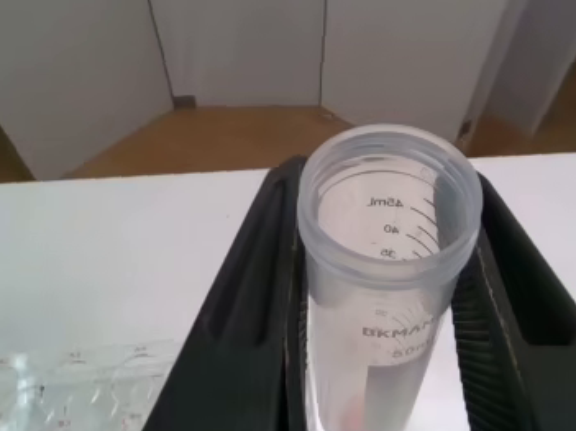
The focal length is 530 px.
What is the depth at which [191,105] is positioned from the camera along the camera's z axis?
1499 mm

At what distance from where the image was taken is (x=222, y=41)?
1.297m

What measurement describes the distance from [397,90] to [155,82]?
2.042 feet

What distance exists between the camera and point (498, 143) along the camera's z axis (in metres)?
1.417

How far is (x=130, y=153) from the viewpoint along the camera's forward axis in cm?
142.2

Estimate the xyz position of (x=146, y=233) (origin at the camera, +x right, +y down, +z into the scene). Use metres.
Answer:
(-0.111, 0.014, 0.429)

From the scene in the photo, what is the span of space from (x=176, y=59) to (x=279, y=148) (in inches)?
13.65

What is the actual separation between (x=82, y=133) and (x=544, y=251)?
46.26 inches

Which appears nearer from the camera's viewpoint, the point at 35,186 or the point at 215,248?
the point at 215,248

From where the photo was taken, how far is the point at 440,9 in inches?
39.85

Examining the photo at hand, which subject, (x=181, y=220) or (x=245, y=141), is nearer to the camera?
(x=181, y=220)

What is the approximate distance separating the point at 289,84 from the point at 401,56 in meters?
0.351

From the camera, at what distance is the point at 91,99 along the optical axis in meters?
1.274

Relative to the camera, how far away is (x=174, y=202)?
445 millimetres

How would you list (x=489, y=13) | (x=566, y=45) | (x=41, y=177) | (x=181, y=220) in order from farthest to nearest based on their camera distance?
(x=41, y=177) → (x=566, y=45) → (x=489, y=13) → (x=181, y=220)

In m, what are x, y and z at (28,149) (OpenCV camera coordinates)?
(-0.590, -0.151, 1.245)

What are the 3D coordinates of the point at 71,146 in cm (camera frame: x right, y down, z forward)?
(-52.6, -16.9, 132.5)

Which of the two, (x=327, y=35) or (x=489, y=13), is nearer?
(x=489, y=13)

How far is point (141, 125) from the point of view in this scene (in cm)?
145.3

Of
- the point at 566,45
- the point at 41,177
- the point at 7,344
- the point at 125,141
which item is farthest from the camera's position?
the point at 125,141

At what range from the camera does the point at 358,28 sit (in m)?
1.190

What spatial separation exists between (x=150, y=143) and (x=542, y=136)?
106.9 cm

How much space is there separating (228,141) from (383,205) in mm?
1357
